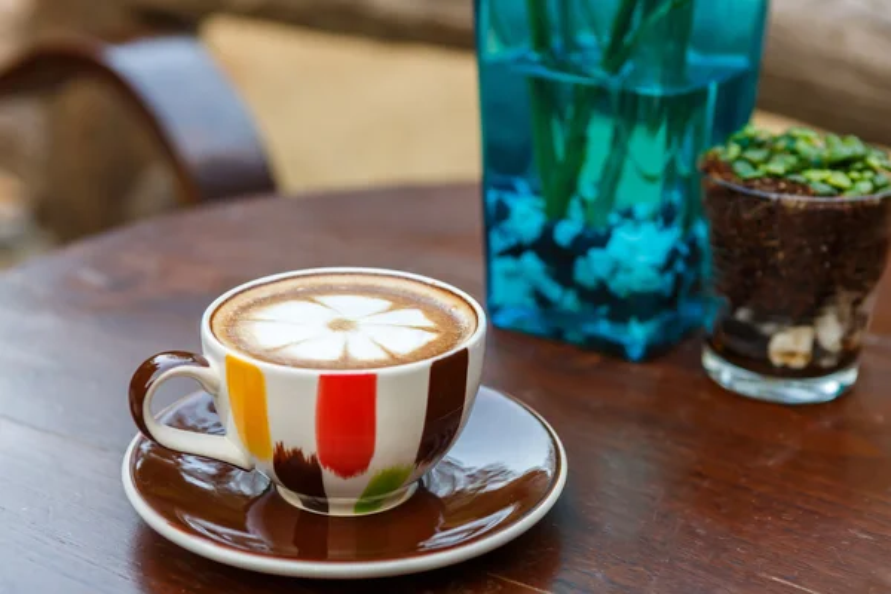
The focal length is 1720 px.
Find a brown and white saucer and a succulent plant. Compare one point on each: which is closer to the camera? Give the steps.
Brown and white saucer: at (367, 545), depth ≈ 55.4 cm
Succulent plant: at (807, 161), depth ≈ 68.1 cm
Compare the depths: 55.4 < 68.1
Answer: brown and white saucer
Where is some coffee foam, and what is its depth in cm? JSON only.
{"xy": [345, 321], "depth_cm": 59.3}
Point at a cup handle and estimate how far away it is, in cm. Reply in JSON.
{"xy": [170, 434], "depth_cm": 57.9}
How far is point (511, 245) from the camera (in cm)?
76.2
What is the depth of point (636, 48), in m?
0.693
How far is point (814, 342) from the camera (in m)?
0.688
